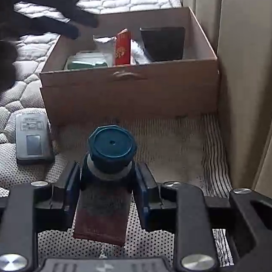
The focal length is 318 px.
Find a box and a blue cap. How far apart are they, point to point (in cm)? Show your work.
Box: pixel (130, 88), depth ≈ 34.8 cm
Blue cap: pixel (112, 148), depth ≈ 11.9 cm
Difference across the image ≈ 3.6 cm
Depth difference = 34.8 - 11.9 = 22.9 cm
Distance = sqrt(difference across the image^2 + depth difference^2) = sqrt(3.6^2 + 22.9^2) = 23.2 cm
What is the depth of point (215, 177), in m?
0.278
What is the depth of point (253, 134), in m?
0.218
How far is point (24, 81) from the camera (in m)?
0.484
